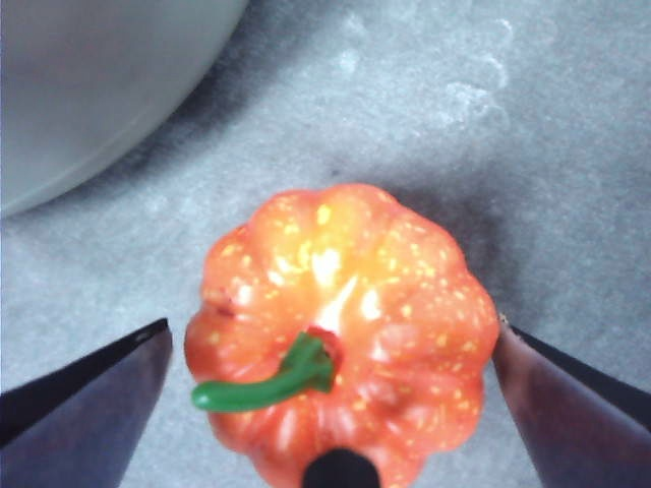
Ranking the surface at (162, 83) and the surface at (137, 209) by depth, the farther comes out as the surface at (137, 209).
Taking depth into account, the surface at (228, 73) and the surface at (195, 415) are 0.126 metres apart.
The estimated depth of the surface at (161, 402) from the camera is 0.164 metres.
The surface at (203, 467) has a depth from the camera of 0.158 metres.
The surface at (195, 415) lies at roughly 0.161 metres from the camera.
